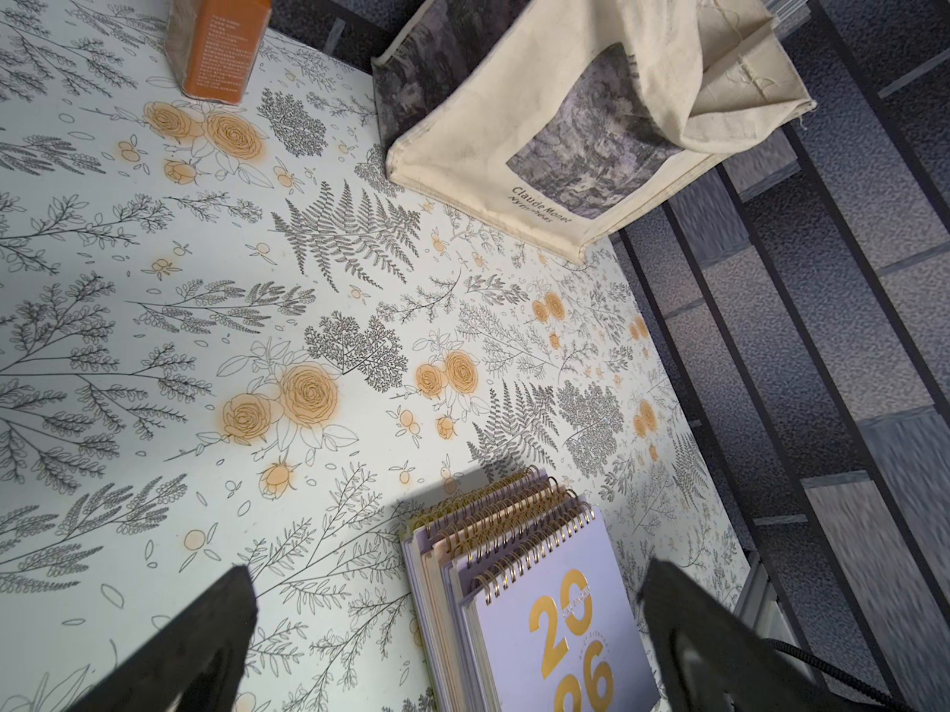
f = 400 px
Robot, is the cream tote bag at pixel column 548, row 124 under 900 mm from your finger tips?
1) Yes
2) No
1) Yes
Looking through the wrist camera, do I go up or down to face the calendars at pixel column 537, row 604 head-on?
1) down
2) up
1) down
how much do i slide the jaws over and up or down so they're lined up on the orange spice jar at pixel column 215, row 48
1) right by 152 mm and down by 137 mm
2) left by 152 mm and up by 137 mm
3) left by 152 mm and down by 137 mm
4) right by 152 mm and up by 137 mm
2) left by 152 mm and up by 137 mm
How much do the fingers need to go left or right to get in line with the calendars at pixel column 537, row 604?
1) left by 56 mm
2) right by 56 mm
2) right by 56 mm
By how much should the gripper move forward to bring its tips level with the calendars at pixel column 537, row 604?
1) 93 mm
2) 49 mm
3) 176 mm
1) 93 mm
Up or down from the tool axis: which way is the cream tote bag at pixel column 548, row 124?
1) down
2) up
2) up
